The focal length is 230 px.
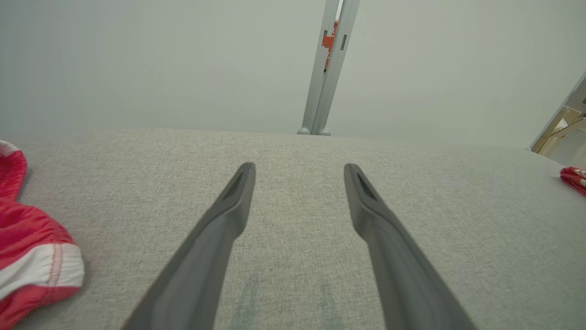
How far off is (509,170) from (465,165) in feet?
0.297

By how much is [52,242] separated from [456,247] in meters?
0.289

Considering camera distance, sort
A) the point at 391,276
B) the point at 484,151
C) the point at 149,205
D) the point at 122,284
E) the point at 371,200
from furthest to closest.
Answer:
1. the point at 484,151
2. the point at 149,205
3. the point at 122,284
4. the point at 371,200
5. the point at 391,276

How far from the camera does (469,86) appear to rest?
69.4 centimetres

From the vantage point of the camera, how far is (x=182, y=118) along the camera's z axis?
58.9cm

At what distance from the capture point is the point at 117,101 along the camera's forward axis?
0.537 metres

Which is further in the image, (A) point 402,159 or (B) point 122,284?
(A) point 402,159

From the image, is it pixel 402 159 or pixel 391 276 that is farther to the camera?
pixel 402 159

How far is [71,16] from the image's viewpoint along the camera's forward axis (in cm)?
42.9

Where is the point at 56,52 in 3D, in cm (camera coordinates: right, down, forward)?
(-51.4, -23.0, 45.7)

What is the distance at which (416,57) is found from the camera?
61.1 centimetres

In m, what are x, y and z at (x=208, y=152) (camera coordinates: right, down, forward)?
(-0.099, -0.006, 0.261)

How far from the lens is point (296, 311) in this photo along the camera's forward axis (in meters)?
0.134

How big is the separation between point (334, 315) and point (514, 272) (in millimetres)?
169

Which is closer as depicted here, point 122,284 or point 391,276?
point 391,276

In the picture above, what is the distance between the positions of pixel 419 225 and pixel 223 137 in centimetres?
25.4

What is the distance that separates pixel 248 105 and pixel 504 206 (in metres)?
0.545

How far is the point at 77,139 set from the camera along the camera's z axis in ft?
0.837

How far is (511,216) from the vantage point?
245 millimetres

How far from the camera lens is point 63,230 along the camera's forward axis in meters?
0.126

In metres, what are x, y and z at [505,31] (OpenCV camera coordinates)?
(0.615, -0.364, 0.613)

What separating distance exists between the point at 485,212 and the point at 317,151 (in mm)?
204

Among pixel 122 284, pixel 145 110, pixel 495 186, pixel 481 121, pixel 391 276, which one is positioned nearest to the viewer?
pixel 391 276
